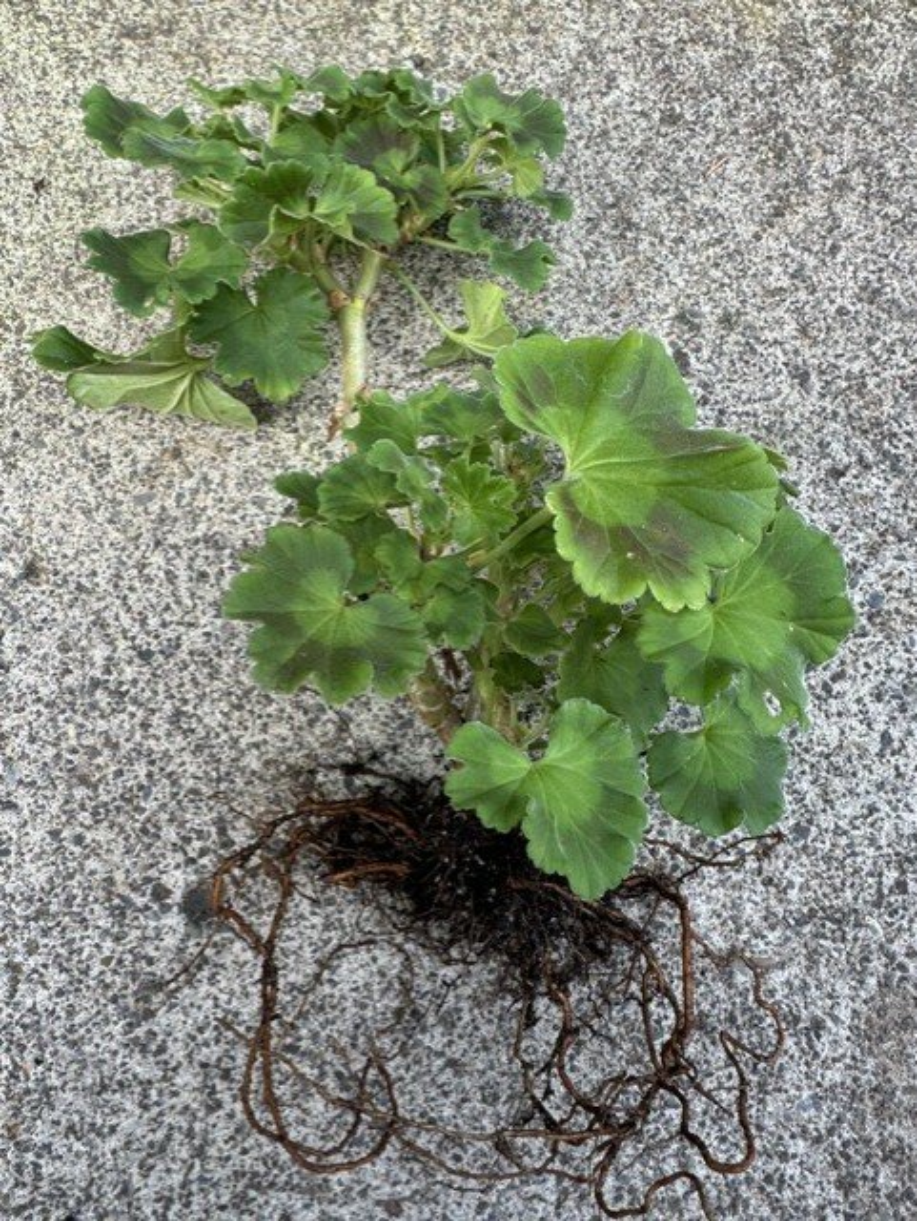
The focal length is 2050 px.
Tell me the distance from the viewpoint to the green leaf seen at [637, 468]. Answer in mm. The green leaf seen at [637, 468] sits about 609 millimeters away.
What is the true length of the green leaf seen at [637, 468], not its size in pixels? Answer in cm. I make the green leaf seen at [637, 468] about 9 centimeters.
